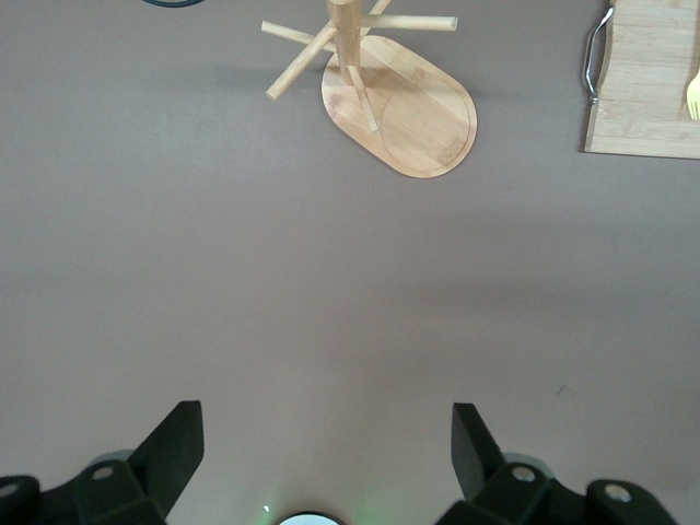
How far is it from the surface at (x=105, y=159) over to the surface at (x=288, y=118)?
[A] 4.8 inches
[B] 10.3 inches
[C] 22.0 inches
[B]
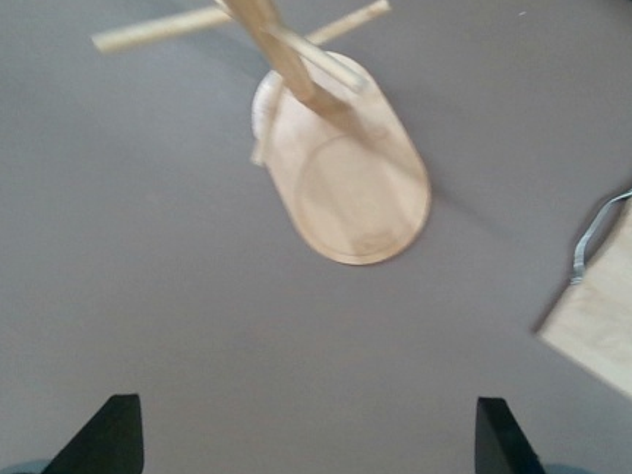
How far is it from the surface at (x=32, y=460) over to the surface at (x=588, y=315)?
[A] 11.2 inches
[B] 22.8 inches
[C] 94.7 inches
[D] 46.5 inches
[B]
